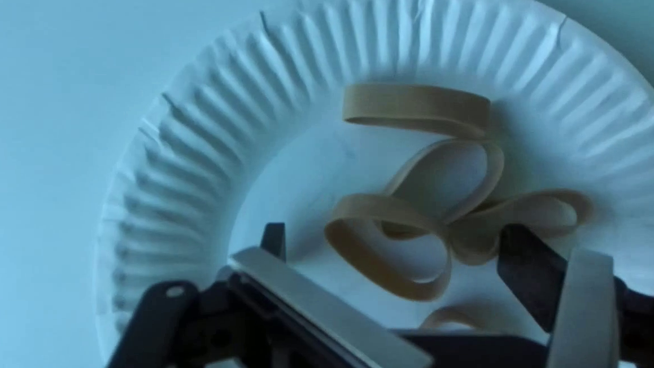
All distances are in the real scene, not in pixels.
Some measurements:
Question: The point at <38, 264> from the point at <463, 200>, distance? Tell me briefly.
Answer: It's about 17.5 centimeters.

Question: Depth reading at the point at <463, 200>? Tell me briefly.
Answer: Estimated at 16.6 centimeters.

Question: What is the depth value of the point at <38, 264>? Tell me briefly.
Answer: The point at <38, 264> sits about 16.8 centimeters away.

